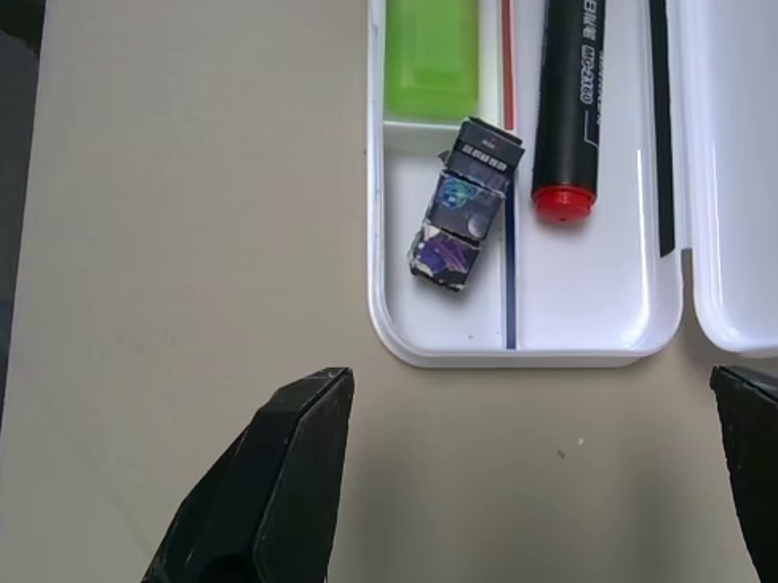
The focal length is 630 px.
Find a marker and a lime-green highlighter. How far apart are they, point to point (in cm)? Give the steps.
Marker: at (566, 163), depth ≈ 17.1 cm
Lime-green highlighter: at (432, 71), depth ≈ 16.9 cm
Gap across the image ≈ 4.4 cm
Depth gap = 17.1 − 16.9 = 0.2 cm
Total distance = √(gap across the image² + depth gap²) = √(4.4² + 0.2²) = 4.4 cm
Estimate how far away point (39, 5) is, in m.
0.172
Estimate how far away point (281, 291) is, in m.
0.178
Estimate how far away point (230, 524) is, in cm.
8.4
